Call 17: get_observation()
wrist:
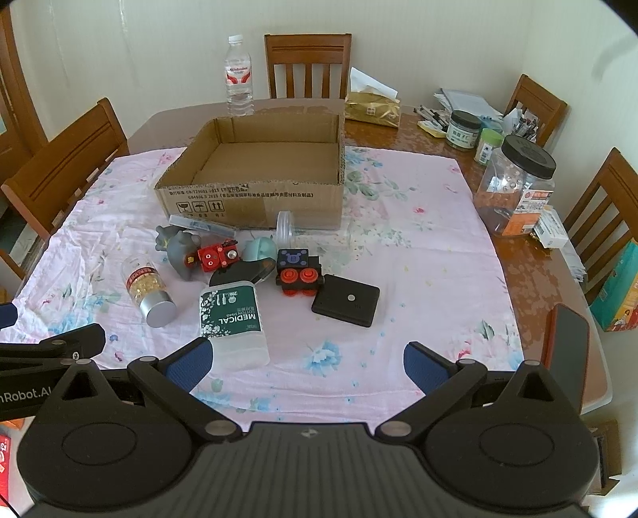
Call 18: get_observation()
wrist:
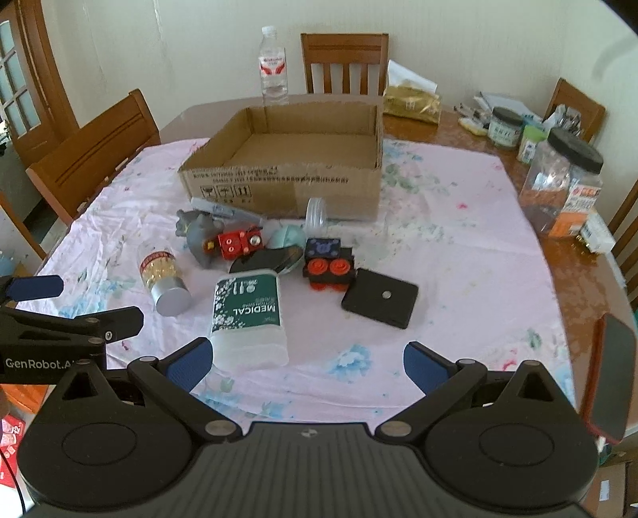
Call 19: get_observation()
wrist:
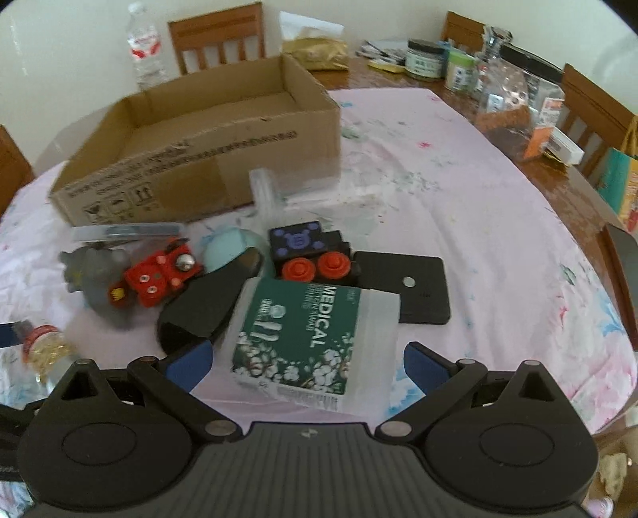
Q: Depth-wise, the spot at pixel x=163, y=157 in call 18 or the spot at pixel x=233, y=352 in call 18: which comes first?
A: The spot at pixel x=233, y=352 in call 18.
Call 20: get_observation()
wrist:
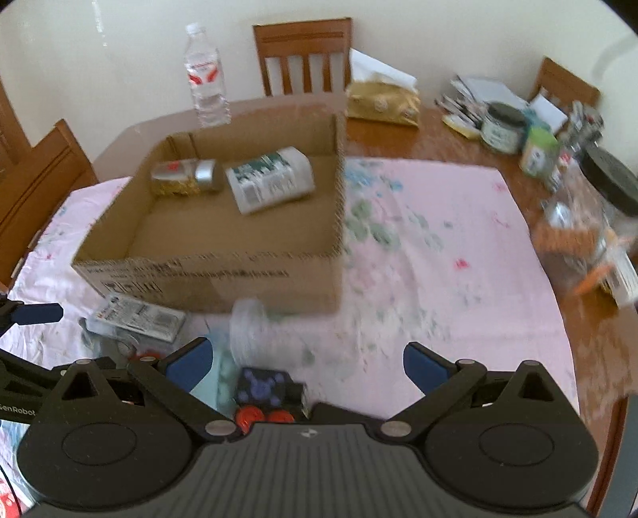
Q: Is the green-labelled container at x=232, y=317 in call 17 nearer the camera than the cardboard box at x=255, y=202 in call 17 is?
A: Yes.
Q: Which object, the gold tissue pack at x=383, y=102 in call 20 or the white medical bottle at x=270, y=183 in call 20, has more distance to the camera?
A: The gold tissue pack.
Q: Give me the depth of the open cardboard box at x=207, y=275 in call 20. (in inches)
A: 8.4 inches.
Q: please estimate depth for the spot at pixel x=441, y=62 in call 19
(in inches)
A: 16.6 inches.
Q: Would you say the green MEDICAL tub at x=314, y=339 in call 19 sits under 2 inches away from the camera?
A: No.
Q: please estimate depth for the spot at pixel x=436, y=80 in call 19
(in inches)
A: 17.9 inches.
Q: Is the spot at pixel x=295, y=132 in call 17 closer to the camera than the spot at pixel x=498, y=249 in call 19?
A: No.
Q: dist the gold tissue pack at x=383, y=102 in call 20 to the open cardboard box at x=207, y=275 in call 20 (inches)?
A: 16.5 inches.
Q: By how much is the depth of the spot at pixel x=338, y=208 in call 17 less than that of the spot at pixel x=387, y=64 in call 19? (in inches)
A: 4.3 inches.
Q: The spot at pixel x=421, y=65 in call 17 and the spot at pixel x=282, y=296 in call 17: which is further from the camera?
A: The spot at pixel x=421, y=65 in call 17.
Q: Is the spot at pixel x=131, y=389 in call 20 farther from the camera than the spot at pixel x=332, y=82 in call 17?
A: No.
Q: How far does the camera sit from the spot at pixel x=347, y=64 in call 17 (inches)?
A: 43.7 inches.
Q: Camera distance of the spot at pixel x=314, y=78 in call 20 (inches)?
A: 41.0 inches.
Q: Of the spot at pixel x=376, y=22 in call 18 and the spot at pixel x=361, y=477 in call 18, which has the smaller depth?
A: The spot at pixel x=361, y=477 in call 18.
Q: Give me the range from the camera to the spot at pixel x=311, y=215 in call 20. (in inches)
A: 12.0 inches.
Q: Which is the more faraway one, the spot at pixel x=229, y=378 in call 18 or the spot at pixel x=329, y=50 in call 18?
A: The spot at pixel x=329, y=50 in call 18.
